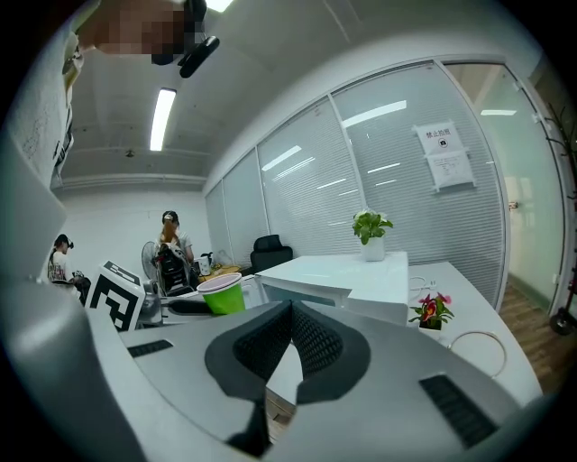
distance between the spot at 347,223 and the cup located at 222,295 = 111.2 centimetres
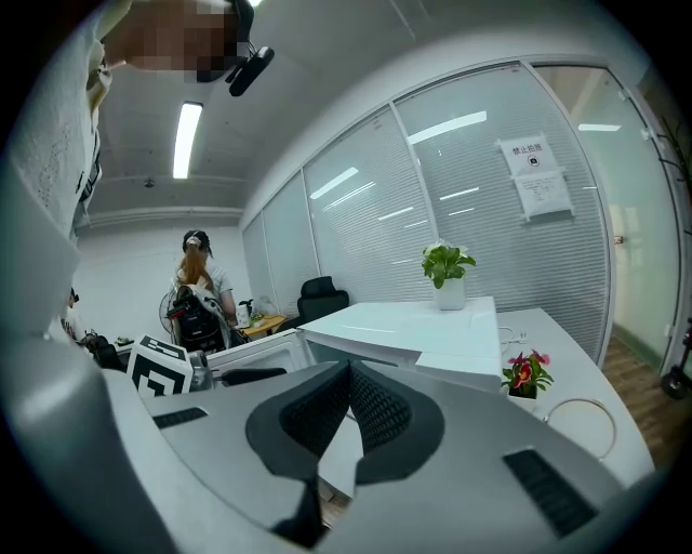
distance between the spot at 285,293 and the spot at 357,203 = 155.6 centimetres
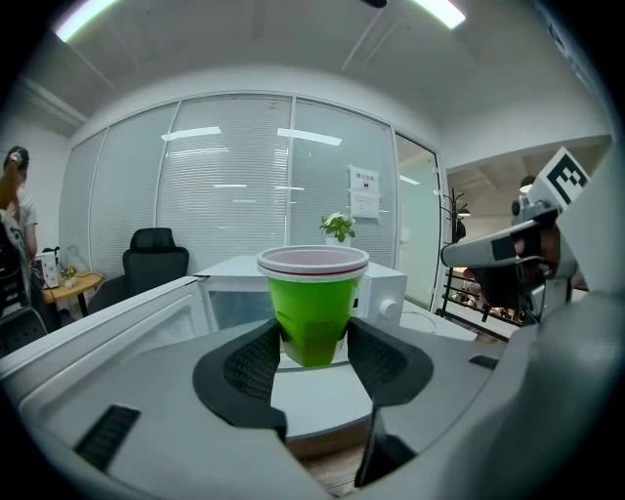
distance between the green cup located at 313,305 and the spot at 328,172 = 133.5 centimetres
